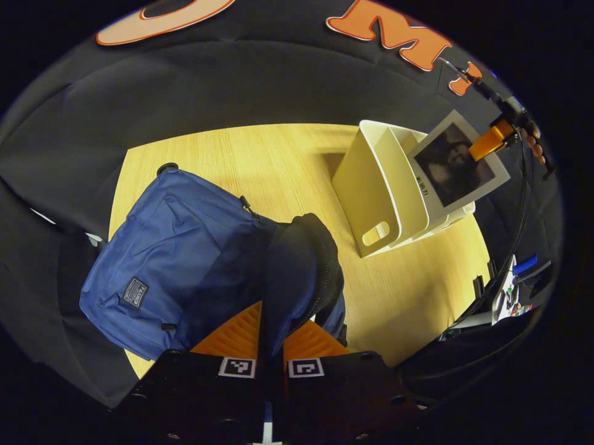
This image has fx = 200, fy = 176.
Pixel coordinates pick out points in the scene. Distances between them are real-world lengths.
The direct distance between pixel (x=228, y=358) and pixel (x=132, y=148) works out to 58.8 cm.
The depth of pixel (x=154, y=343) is 16.5 cm.
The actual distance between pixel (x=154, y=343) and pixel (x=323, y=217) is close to 40.8 cm.
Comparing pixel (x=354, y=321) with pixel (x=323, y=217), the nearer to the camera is pixel (x=354, y=321).
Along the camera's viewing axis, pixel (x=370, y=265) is 40.1 cm out.
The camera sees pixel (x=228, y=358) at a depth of 6.4 cm.
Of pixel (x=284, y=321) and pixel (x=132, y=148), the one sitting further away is pixel (x=132, y=148).
